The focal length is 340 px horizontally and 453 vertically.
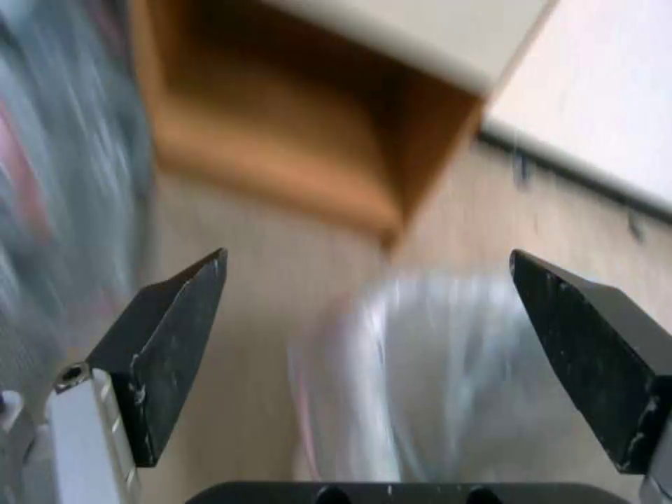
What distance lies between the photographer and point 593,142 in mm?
897

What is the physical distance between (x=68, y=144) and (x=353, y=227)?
37.4 centimetres

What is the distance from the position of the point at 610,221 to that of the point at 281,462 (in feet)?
3.19

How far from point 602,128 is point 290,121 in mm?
834

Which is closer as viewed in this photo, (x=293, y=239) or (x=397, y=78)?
(x=293, y=239)

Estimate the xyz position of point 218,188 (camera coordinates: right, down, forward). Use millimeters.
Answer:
(-173, -74, 511)

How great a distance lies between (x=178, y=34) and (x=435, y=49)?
0.36 meters

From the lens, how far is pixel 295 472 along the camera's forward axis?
16.10 inches

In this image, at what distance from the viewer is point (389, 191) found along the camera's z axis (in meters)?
0.54

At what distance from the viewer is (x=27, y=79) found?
0.965 feet

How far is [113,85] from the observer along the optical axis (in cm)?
36.8

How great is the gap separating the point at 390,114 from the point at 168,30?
0.36m

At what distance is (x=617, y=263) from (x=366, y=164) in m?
0.73

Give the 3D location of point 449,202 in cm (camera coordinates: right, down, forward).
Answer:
(23.0, -7.8, 68.3)

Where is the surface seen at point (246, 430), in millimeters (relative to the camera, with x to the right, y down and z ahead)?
(-104, 157, 407)

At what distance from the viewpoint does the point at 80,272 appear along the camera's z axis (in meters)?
0.36

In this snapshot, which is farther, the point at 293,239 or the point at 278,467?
the point at 293,239

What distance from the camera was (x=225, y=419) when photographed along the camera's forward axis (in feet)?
1.32

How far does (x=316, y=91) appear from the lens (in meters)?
0.57

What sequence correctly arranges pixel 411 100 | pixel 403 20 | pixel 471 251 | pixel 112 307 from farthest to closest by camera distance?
pixel 471 251 > pixel 411 100 > pixel 112 307 > pixel 403 20

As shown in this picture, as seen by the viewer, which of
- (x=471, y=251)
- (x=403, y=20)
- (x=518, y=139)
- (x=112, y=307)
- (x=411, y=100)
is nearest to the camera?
(x=403, y=20)

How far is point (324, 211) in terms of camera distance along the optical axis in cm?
54.0

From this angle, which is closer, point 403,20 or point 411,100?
point 403,20
